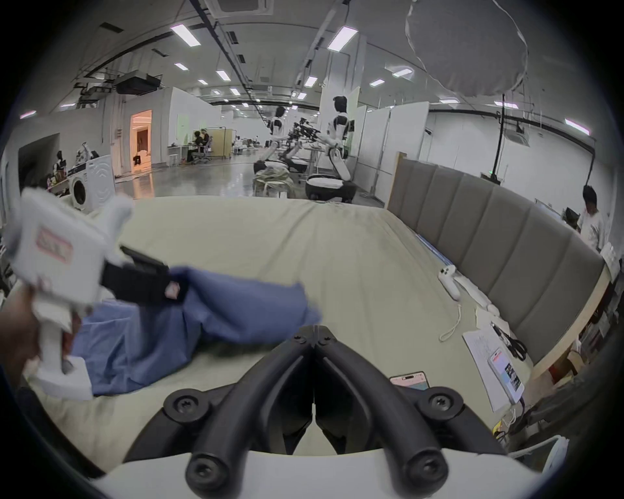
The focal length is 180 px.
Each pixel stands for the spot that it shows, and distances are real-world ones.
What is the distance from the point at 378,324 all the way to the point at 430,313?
15.4cm

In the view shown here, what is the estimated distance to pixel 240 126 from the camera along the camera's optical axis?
6.122m

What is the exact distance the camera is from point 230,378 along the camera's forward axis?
21.0 centimetres

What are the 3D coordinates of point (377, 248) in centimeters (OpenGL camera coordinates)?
(22.8, 0.4, -61.5)

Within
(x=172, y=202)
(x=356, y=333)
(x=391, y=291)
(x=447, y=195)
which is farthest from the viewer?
(x=172, y=202)

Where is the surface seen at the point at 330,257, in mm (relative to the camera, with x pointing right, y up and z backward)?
(52, -21, -529)

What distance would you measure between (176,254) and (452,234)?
0.941 m

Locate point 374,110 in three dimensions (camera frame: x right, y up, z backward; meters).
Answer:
(1.274, 2.808, -2.913)

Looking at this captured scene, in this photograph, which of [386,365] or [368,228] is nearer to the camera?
[386,365]

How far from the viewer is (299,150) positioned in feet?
16.109

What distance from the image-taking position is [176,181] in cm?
325.0

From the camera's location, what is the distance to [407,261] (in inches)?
22.20

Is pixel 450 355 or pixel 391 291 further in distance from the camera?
pixel 391 291

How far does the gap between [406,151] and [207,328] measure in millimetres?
2974

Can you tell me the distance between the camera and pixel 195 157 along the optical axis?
536.7cm

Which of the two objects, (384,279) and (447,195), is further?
(447,195)

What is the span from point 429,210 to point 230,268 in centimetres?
81.5

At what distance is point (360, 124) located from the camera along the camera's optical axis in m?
3.510

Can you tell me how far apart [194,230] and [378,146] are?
3.434m

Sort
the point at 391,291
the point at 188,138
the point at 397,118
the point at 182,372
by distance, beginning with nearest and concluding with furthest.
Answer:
the point at 182,372
the point at 391,291
the point at 397,118
the point at 188,138

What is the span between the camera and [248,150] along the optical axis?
6590 mm

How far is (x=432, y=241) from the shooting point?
0.699 metres

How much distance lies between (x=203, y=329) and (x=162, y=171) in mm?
6606
